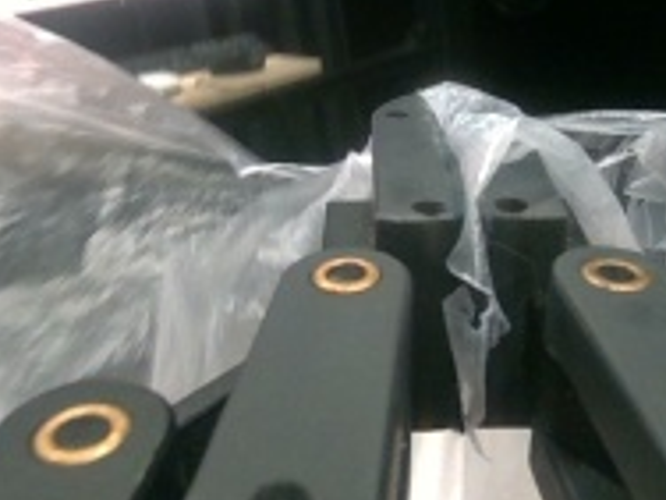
true distance the point at (557, 455) to the point at (604, 281):
0.020 metres
camera range to the point at (618, 303):
0.071 metres
point-to-point distance the point at (122, 423)–the point at (628, 285):
0.048 metres
